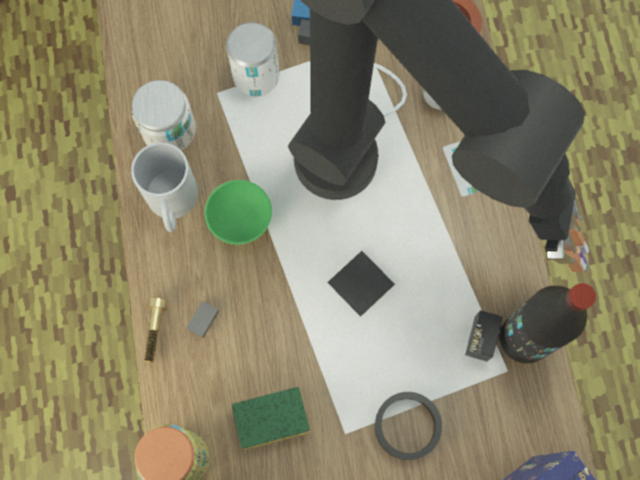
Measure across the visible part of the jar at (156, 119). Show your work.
Actual span ≈ 8.4 cm
Endpoints: (138, 129), (188, 104)
Apparent span = √((188 - 138)² + (129 - 104)²) = 56 px
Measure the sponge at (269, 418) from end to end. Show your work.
Actual span ≈ 9.9 cm
Endpoints: (236, 427), (304, 409)
Apparent span = √((304 - 236)² + (427 - 409)²) = 70 px
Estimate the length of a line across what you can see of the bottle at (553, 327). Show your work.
Actual span ≈ 7.2 cm
Endpoints: (534, 295), (564, 345)
Apparent span = √((564 - 534)² + (345 - 295)²) = 58 px
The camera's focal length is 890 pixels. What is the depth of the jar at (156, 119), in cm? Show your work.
Distance from the camera = focal length × actual span / apparent span = 890 × 8.4 / 56 = 133.5 cm
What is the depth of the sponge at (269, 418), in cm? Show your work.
Distance from the camera = focal length × actual span / apparent span = 890 × 9.9 / 70 = 125.9 cm
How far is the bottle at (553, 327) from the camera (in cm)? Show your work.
Distance from the camera = focal length × actual span / apparent span = 890 × 7.2 / 58 = 110.5 cm
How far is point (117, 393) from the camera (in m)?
2.128
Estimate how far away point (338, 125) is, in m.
1.143
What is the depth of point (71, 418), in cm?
211.3
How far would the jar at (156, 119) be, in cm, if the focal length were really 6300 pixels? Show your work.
Distance from the camera = focal length × actual span / apparent span = 6300 × 8.4 / 56 = 945.0 cm
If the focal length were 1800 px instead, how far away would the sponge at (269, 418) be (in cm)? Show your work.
Distance from the camera = focal length × actual span / apparent span = 1800 × 9.9 / 70 = 254.6 cm
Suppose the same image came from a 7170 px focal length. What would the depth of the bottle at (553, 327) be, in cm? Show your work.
Distance from the camera = focal length × actual span / apparent span = 7170 × 7.2 / 58 = 890.1 cm
